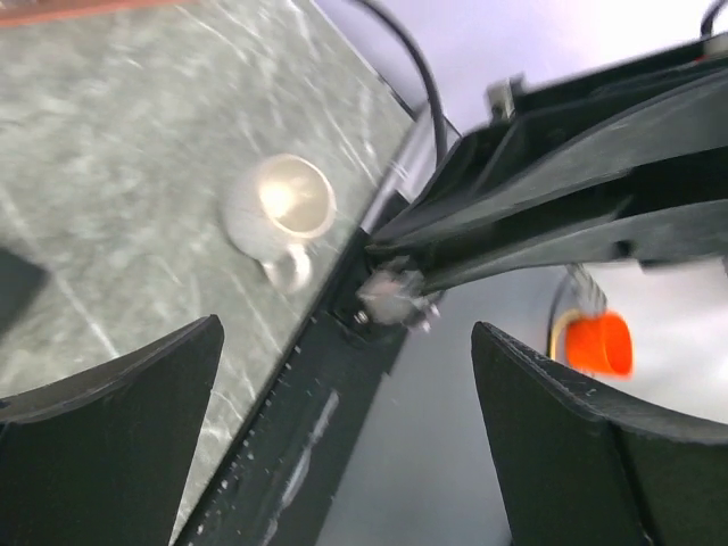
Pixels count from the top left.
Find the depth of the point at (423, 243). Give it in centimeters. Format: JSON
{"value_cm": 14.8}
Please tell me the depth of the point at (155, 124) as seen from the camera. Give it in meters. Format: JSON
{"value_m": 0.421}
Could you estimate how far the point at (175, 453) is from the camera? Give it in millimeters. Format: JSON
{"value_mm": 114}
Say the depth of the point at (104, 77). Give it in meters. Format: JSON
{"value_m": 0.400}
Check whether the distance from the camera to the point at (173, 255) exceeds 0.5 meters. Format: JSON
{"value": false}
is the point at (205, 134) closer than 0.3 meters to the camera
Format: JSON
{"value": false}
